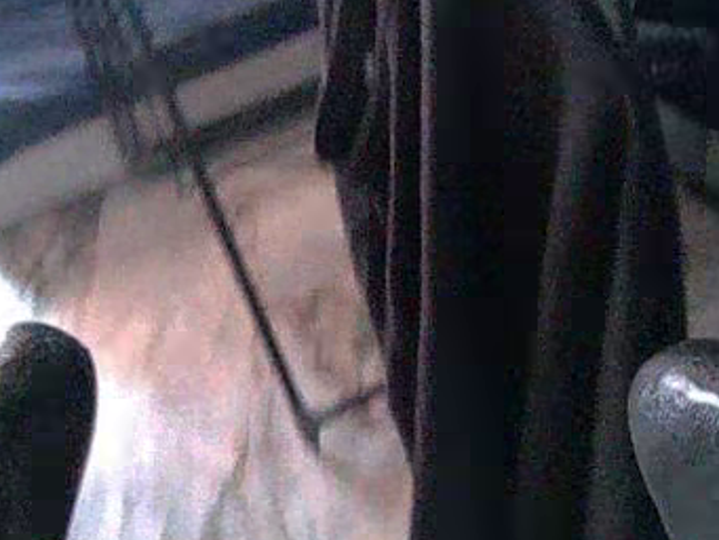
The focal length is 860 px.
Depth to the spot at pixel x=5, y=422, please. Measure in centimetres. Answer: 7.3 cm.
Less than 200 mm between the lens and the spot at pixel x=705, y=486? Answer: Yep.
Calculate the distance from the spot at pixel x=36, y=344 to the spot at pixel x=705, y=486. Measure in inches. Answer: 2.7 in.
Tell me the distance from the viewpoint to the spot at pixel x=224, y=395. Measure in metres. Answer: 1.116 m.
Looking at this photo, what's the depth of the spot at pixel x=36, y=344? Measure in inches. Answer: 3.4 in.
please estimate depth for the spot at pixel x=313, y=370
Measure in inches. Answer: 45.9 in.
